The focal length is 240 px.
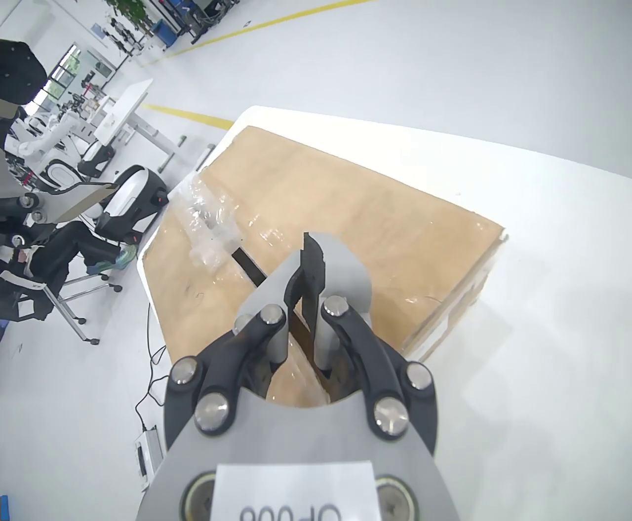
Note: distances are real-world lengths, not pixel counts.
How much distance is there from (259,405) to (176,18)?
6571 millimetres

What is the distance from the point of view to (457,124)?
1024mm

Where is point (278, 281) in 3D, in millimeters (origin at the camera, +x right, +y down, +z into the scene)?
(-14, 14, 104)

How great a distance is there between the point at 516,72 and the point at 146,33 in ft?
23.28

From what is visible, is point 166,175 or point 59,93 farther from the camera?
point 59,93

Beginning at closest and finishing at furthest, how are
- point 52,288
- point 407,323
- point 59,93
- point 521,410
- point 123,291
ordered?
point 407,323 < point 521,410 < point 52,288 < point 123,291 < point 59,93

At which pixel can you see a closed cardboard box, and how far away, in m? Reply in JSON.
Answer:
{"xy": [346, 198], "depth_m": 0.184}

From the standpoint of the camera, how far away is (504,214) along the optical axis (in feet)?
0.88

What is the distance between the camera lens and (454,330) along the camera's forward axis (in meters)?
0.25

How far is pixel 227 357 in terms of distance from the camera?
7.0cm

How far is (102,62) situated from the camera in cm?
528.7

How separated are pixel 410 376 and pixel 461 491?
25.5 cm

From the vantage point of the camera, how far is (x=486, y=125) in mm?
955

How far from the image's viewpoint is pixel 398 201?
16.1cm

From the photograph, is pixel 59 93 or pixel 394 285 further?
pixel 59 93

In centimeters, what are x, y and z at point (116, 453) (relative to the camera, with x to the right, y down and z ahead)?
(-111.8, 118.8, 123.3)

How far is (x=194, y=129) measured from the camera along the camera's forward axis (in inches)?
94.53

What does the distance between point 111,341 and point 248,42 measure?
333.9 cm
